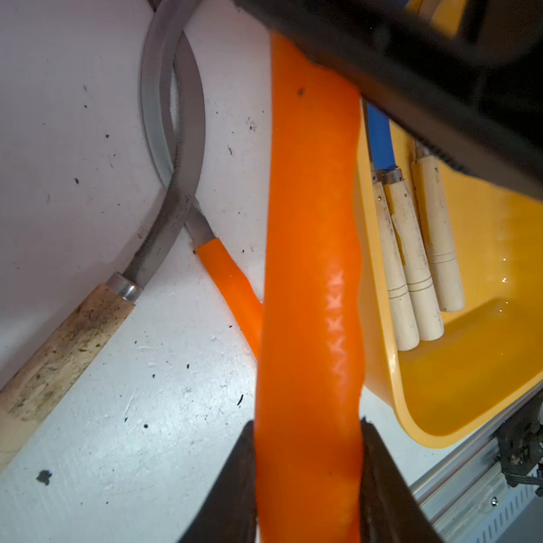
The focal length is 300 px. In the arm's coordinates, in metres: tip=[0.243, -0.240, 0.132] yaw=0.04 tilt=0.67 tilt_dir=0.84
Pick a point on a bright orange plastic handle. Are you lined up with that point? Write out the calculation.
Bright orange plastic handle: at (328, 485)
Spot straight below the gripper: (304, 439)
Error right in the picture ≈ -0.005 m, after correcting for the viewing angle (in raw pixels, the point is right of the landing spot)
Error up in the picture ≈ 0.000 m
Picture right, in the arm's axes = (cos(yaw), sin(yaw)) = (cos(0.04), sin(0.04)) = (0.999, 0.040)
Picture up, in the arm's axes = (-sin(yaw), cos(yaw)) = (-0.040, 0.999)
Move = error right × picture right + error up × picture up = -0.005 × (0.999, 0.040) + 0.000 × (-0.040, 0.999) = (-0.005, 0.000) m
Goal = tip + move = (0.243, -0.240) + (-0.005, 0.000) = (0.238, -0.240) m
Distance to move = √((-0.005)² + 0.000²) = 0.005 m
Lined up (within 0.02 m)? 0.005 < 0.02, so yes
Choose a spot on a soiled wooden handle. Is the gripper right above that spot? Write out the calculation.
Soiled wooden handle: at (18, 421)
Spot straight below the gripper: (304, 439)
Error right in the picture ≈ -0.093 m
Error up in the picture ≈ -0.015 m, after correcting for the viewing angle (in raw pixels, the point is above the landing spot)
Picture right, in the arm's axes = (cos(yaw), sin(yaw)) = (cos(0.04), sin(0.04)) = (0.999, 0.040)
Picture up, in the arm's axes = (-sin(yaw), cos(yaw)) = (-0.040, 0.999)
Move = error right × picture right + error up × picture up = -0.093 × (0.999, 0.040) + (-0.015) × (-0.040, 0.999) = (-0.092, -0.019) m
Goal = tip + move = (0.243, -0.240) + (-0.092, -0.019) = (0.151, -0.259) m
Distance to move = √((-0.092)² + (-0.019)²) = 0.094 m
Lined up (within 0.02 m)? 0.094 ≥ 0.02, so no
